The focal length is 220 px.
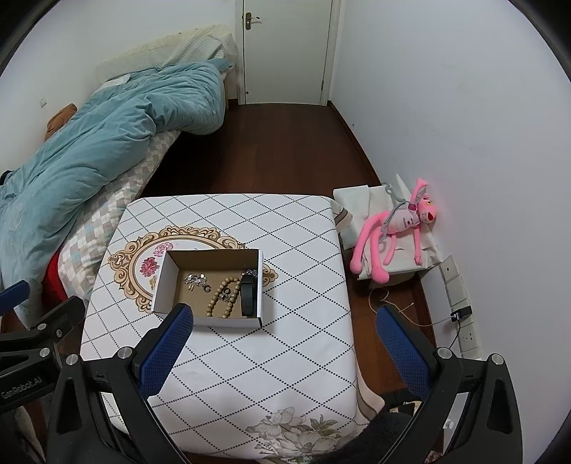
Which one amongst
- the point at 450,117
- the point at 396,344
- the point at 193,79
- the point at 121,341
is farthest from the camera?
the point at 193,79

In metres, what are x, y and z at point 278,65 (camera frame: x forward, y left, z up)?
(1.595, 0.054, 1.688)

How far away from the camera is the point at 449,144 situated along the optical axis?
54.6 cm

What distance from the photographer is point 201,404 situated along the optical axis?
0.886 ft

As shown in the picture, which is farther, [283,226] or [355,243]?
[355,243]

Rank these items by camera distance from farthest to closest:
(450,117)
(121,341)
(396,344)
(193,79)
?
(193,79), (450,117), (121,341), (396,344)

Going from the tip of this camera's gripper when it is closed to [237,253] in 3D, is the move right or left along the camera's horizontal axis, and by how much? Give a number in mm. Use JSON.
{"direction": "left", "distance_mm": 81}

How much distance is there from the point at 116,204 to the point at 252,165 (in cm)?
94.7

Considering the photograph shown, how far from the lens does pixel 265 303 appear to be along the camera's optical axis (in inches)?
15.09

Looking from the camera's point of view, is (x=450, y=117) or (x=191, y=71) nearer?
(x=450, y=117)

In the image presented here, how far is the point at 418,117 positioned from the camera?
26.98 inches

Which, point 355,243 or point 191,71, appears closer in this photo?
point 355,243

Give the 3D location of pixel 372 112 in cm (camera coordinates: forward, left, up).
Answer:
(110.9, -54.6, 79.9)

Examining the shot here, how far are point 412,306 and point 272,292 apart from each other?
737 mm

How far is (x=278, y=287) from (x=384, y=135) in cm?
106.7

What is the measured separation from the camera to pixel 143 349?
62 millimetres

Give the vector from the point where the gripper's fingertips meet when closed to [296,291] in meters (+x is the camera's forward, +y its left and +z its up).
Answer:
(0.269, -0.022, -0.054)

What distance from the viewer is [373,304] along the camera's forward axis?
831 millimetres

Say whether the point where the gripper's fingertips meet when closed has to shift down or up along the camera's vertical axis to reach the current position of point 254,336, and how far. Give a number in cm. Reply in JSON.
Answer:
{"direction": "down", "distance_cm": 12.2}

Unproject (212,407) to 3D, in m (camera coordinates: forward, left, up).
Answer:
(0.270, 0.115, -0.267)

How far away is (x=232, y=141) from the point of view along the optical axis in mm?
1491

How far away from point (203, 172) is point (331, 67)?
1.63m

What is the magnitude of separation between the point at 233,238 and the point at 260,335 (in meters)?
0.21

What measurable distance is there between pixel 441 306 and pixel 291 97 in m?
2.21

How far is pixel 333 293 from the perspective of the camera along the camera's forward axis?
39.6cm

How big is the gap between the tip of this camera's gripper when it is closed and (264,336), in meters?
0.25

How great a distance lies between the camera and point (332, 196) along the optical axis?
118.6 cm
